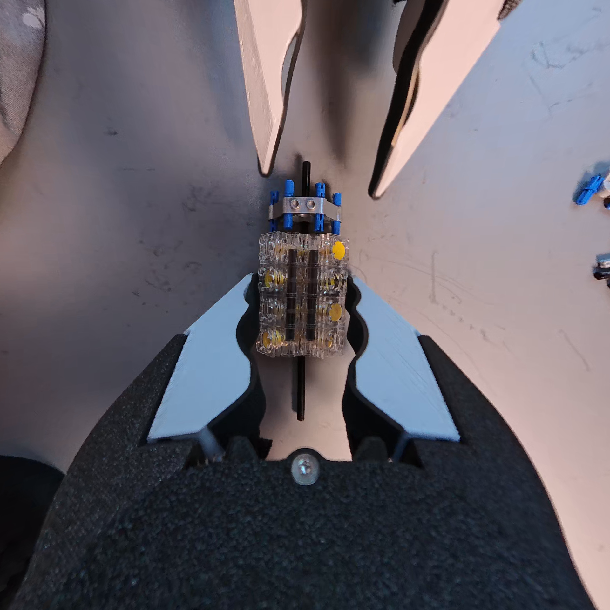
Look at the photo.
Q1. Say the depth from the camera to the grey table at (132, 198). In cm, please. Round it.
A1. 16 cm

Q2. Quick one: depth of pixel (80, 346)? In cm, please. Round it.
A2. 16 cm

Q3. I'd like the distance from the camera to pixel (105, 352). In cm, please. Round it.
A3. 16 cm

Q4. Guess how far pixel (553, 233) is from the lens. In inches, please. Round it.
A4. 6 in

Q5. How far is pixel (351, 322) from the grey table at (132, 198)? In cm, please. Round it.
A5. 16 cm

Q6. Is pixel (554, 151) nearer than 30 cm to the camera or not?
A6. Yes

